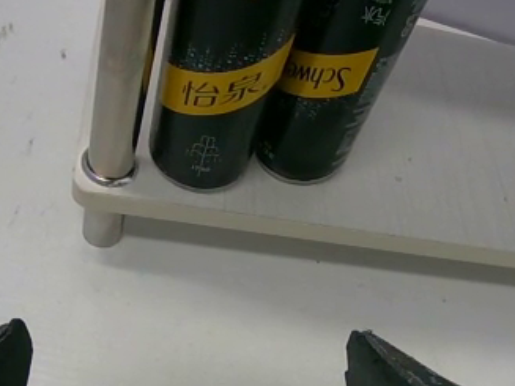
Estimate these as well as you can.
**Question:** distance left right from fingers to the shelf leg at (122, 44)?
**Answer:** 3.2 centimeters to the left

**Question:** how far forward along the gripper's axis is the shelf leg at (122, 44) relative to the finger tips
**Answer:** approx. 15.0 centimeters

